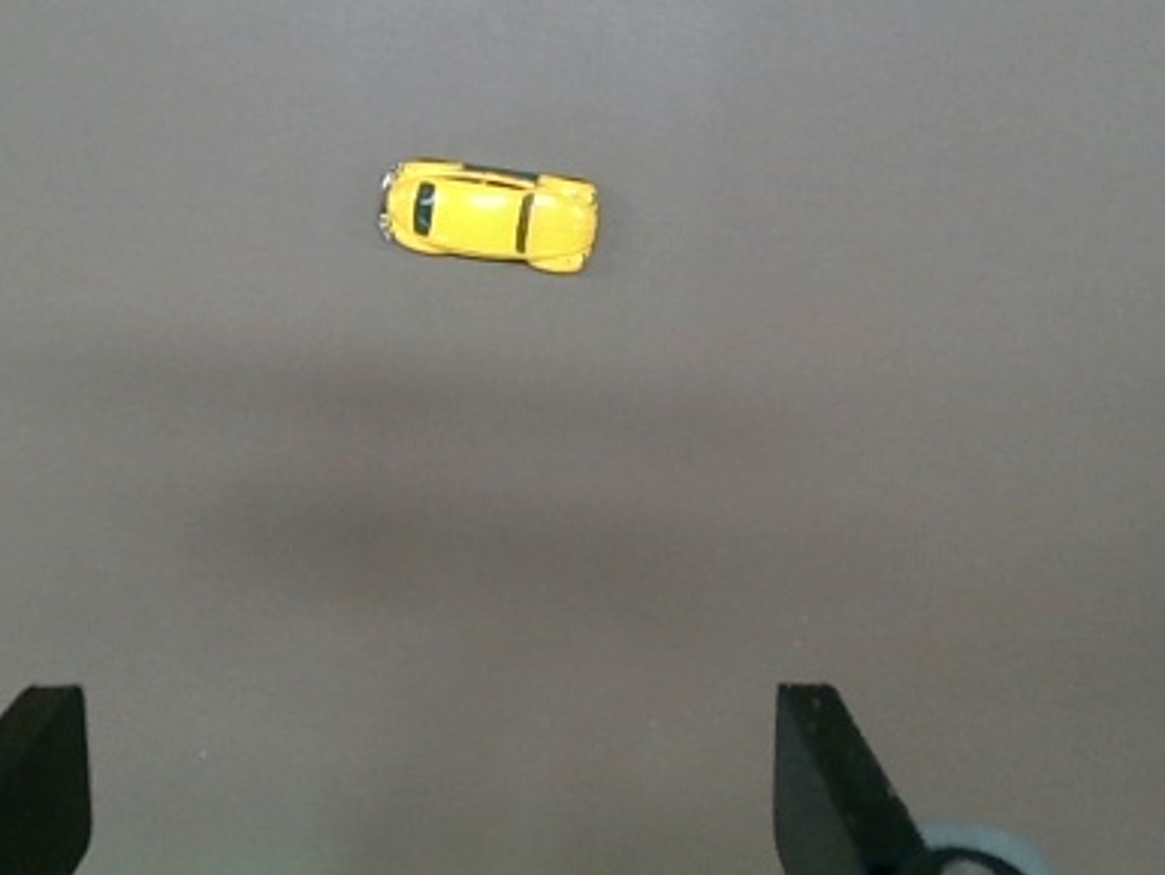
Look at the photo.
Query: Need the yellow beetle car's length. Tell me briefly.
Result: The longest side of the yellow beetle car is approximately 110 mm.
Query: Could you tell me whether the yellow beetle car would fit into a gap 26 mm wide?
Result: No.
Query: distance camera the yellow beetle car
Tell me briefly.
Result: The yellow beetle car sits 574 mm from the camera.
